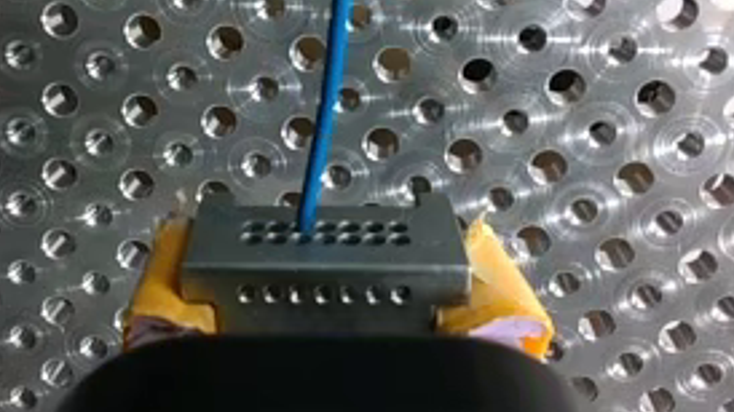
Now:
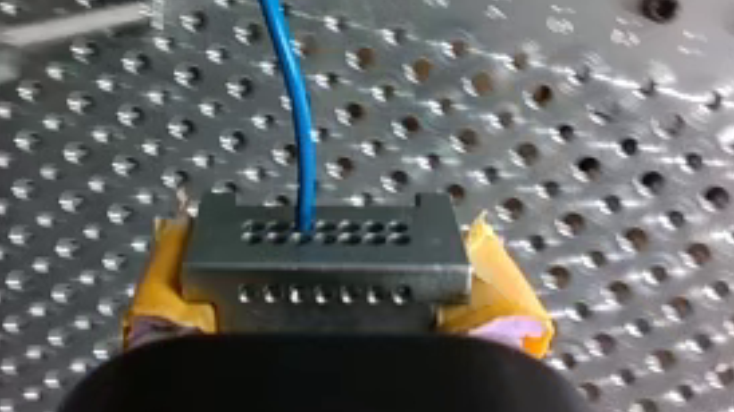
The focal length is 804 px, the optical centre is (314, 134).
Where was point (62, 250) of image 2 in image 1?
out of view
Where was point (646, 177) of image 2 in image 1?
[562, 80]
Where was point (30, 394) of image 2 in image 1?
out of view
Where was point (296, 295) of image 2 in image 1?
moved
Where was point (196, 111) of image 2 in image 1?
out of view
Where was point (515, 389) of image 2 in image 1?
on the gripper
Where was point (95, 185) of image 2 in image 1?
out of view
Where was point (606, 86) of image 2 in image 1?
out of view
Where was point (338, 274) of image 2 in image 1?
moved
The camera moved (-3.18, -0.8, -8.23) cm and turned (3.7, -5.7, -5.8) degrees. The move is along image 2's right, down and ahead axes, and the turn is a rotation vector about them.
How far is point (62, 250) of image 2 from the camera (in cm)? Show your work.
In image 1: out of view, so can't triangulate
Estimated depth ≈ 32.1 cm
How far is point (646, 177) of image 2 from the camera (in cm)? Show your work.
In image 1: (562, 80)
Lens distortion: small
Without the rotation = (562, 80) rotated by (-3.7, 5.7, 5.8) degrees = (654, 161)
Disparity in y = 161 - 177 = -16 px
Pixels from centre = 161 - 134 = 27 px
Depth = (focal length · move down - pixels from centre · move ahead) / disparity = (804 · (-0.8) - 27 · (-8.23)) / (-16) = (-643.2 - (-222.21)) / (-16) = -420.99 / (-16) = 26.3 cm
